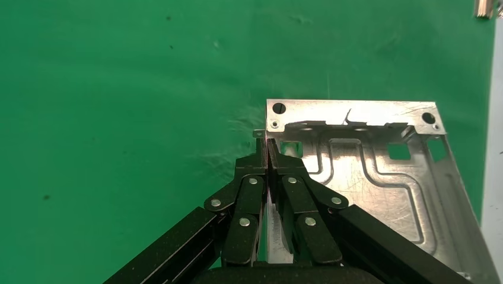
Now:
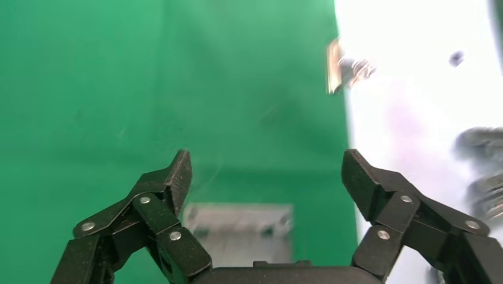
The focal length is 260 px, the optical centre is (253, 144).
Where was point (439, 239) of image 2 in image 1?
on the gripper
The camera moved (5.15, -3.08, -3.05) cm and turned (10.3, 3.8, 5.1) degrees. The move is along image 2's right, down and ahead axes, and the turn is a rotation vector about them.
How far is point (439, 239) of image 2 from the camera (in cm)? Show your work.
Match in image 1: it moves with the camera, so can't triangulate
Depth by eye ≈ 9.4 cm
